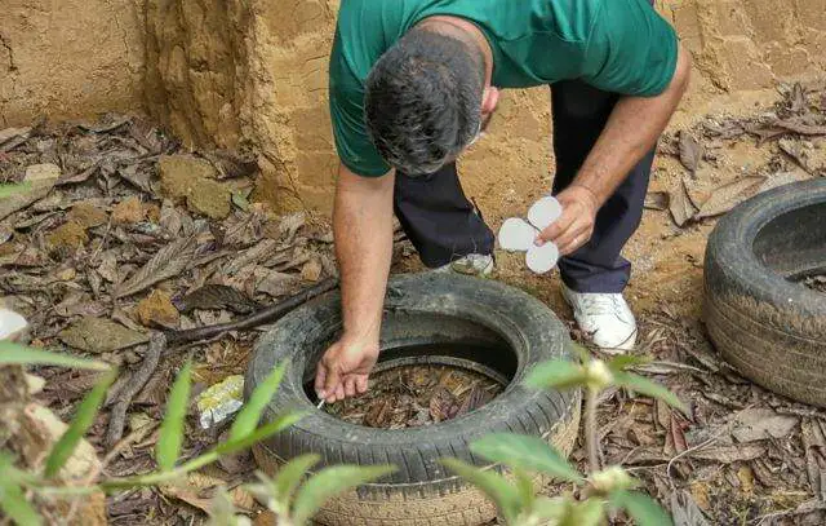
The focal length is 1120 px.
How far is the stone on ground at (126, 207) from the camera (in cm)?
403.5
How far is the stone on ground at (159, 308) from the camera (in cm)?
356.2
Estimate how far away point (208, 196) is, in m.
4.051
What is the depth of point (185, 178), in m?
4.133
